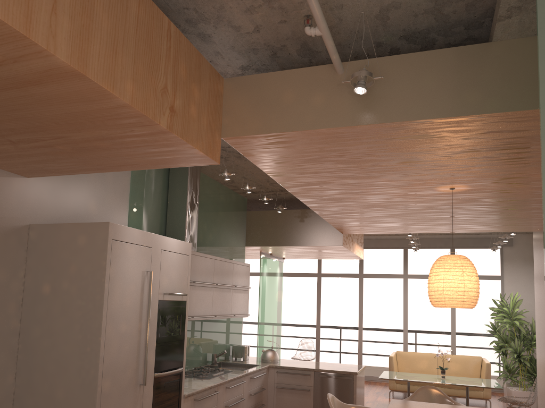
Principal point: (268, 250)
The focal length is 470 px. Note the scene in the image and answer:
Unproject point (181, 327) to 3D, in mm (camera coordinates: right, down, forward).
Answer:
(-783, 700, 4211)

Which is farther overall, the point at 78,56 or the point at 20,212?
the point at 20,212

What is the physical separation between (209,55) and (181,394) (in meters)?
2.83

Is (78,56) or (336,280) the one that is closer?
(78,56)

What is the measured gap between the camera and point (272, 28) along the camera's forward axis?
2.82 metres

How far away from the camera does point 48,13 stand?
5.44ft

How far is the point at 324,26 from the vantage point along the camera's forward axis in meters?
2.32

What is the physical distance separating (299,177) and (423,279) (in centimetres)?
771

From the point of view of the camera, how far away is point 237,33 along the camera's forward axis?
289cm

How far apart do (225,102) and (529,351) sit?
8640 millimetres

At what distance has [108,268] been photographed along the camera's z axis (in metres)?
3.26

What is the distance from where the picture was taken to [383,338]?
35.7 feet

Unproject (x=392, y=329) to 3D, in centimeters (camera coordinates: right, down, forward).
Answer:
(285, 184, 1083)

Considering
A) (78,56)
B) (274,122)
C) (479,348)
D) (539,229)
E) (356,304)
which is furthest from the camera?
(356,304)

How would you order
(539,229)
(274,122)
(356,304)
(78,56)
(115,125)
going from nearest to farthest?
(78,56) < (115,125) < (274,122) < (539,229) < (356,304)

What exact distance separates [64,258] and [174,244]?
975mm

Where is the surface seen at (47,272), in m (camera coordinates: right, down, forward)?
(-1.61, 0.17, 3.41)

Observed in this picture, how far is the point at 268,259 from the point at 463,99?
628 centimetres

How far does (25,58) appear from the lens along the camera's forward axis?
172 cm

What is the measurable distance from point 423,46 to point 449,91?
572 mm

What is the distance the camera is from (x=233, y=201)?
7056mm

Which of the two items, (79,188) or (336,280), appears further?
(336,280)

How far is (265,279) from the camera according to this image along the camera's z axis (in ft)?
27.8
